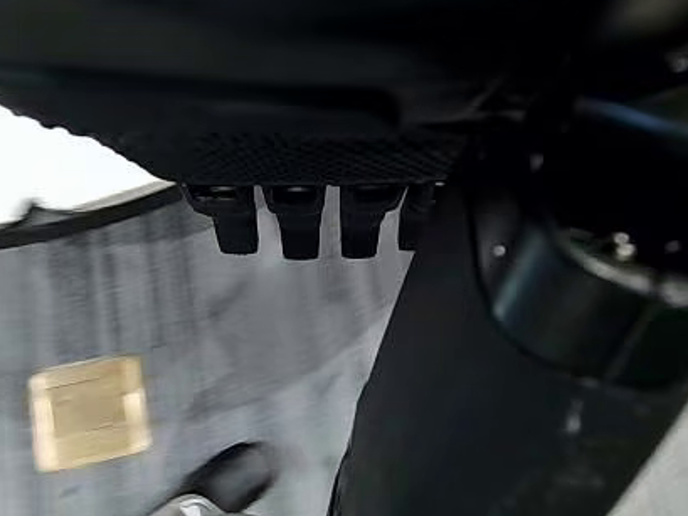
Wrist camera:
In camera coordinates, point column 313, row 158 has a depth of 3 inches.
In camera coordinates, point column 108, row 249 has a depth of 26 inches.
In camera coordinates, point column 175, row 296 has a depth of 25 inches.
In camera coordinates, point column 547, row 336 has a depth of 2 inches.
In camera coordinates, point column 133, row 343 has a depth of 24 inches.
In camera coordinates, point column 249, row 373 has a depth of 25 inches.
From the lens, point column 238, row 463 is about 23 inches away.
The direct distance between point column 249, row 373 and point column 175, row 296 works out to 5 inches.
